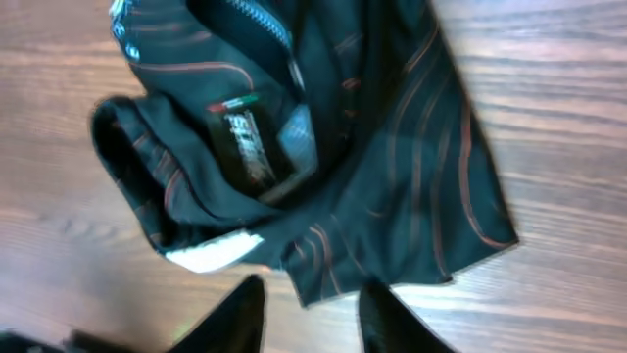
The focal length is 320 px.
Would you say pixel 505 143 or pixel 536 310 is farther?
pixel 536 310

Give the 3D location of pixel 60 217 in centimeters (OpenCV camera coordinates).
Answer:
(-25.9, 4.3, 32.6)

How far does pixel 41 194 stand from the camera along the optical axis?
318mm

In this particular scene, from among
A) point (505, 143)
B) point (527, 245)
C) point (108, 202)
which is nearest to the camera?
point (505, 143)

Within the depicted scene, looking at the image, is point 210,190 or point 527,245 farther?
point 527,245

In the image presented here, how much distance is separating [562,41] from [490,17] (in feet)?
0.109

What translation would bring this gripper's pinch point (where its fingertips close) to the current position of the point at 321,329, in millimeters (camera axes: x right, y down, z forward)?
(10, 102, 185)

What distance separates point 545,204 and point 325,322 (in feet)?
0.619

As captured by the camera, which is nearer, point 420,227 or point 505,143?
point 505,143

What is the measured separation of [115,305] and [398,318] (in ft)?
1.360

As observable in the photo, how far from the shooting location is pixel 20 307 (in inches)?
18.04

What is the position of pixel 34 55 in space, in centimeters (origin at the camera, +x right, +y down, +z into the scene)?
(-21.0, -9.1, 23.9)

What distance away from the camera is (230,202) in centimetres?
13.1

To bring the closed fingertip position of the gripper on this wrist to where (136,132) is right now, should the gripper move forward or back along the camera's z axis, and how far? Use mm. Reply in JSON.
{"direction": "forward", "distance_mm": 45}

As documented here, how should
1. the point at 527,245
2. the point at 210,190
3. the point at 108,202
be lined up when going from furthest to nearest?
the point at 108,202, the point at 527,245, the point at 210,190

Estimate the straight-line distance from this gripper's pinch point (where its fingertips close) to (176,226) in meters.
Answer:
0.077

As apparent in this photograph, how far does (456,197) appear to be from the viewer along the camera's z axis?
7.20 inches

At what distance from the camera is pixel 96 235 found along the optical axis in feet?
1.051

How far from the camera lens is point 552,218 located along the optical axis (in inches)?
6.97

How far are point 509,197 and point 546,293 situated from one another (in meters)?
0.074

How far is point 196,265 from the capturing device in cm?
15.2

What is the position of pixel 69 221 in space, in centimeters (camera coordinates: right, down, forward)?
(-24.8, 4.7, 32.3)

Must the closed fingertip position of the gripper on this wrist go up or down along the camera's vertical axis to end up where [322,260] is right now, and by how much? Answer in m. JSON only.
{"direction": "down", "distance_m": 0.028}

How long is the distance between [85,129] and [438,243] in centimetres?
28.1

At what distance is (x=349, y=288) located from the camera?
242 mm

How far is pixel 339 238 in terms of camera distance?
21.7 centimetres
